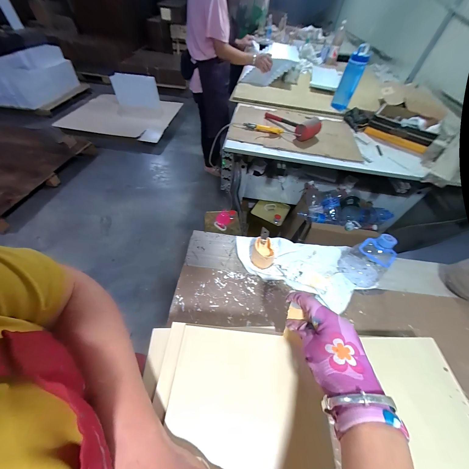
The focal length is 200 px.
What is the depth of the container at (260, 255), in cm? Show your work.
Endpoints: (259, 237), (259, 268)
Real size ≈ 7.8 cm
Apparent size = 268 - 237 = 31 px
Depth = focal length * real size / apparent size = 200 * 7.8 / 31 = 50.3 cm
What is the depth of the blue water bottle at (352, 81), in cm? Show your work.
Endpoints: (366, 43), (335, 109)
Real size ≈ 42.1 cm
Apparent size = sqrt((366 - 335)^2 + (109 - 43)^2) = 73 px
Depth = focal length * real size / apparent size = 200 * 42.1 / 73 = 115.3 cm
